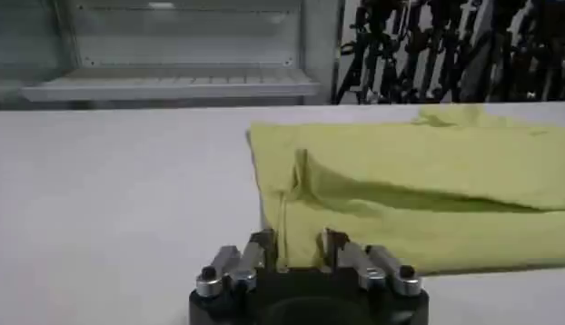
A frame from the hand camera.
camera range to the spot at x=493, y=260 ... 215 mm
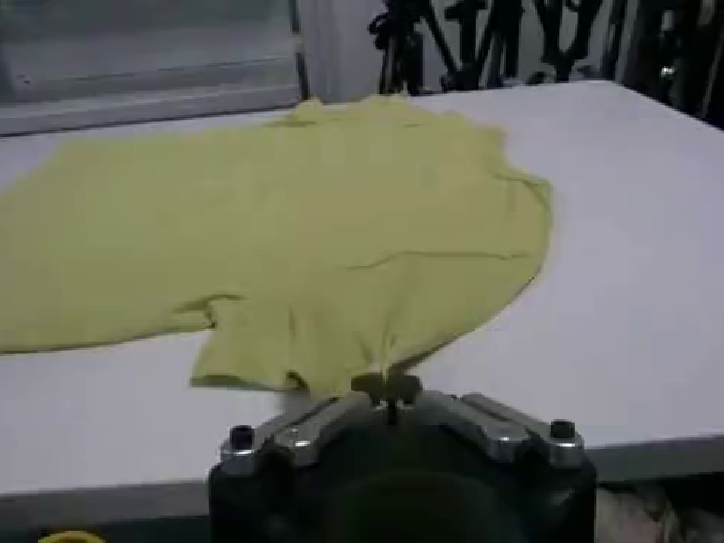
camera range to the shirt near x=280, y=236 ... 368 mm
